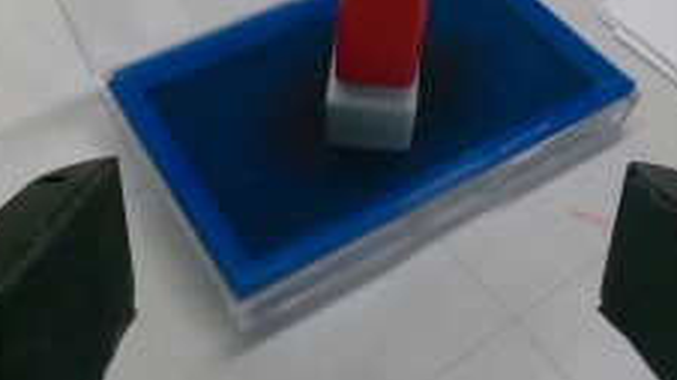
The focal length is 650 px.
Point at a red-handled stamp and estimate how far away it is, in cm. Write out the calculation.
Location: (381, 28)
Opposite edges: (335, 18), (424, 29)
Apparent span = sqrt((424 - 335)^2 + (29 - 18)^2) = 90 px
Actual span ≈ 2.1 cm
Depth = focal length * actual span / apparent span = 650 * 2.1 / 90 = 15.2 cm
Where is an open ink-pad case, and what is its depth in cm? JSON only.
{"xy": [292, 222], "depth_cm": 16.7}
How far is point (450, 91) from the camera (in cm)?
19.0
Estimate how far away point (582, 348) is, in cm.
16.7
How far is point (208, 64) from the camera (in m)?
0.194
